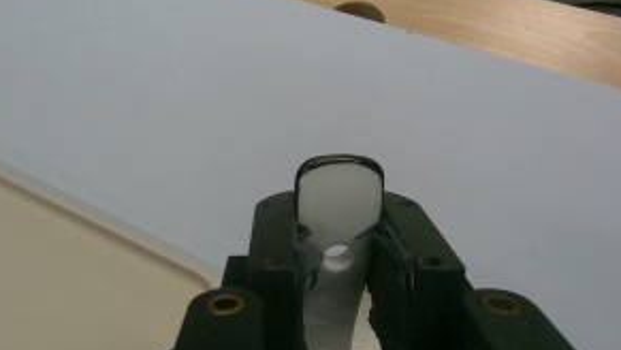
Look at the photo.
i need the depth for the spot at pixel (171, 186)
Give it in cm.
31.2 cm
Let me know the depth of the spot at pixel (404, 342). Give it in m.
0.078 m
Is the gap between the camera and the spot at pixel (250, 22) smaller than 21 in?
yes
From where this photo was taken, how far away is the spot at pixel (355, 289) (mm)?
104 mm
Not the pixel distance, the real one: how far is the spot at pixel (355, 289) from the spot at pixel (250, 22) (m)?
0.325 m
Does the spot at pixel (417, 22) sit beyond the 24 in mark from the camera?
no
